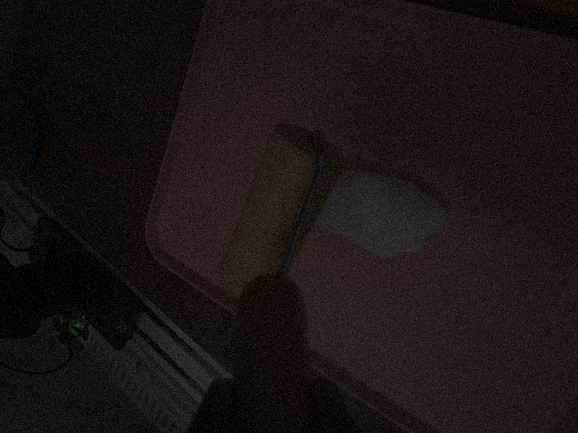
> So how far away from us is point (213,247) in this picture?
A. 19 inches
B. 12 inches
B
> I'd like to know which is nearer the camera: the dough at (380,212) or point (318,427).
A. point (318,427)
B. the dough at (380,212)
A
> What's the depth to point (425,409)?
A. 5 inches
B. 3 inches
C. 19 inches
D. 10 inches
D
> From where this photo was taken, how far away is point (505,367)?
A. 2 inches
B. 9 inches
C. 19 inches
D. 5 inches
B
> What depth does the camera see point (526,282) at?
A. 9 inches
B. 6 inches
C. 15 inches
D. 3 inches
A
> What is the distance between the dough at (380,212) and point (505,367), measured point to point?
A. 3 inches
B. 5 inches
B
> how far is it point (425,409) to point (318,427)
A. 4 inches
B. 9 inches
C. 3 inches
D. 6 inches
B
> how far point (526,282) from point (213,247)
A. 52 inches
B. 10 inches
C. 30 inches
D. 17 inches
B
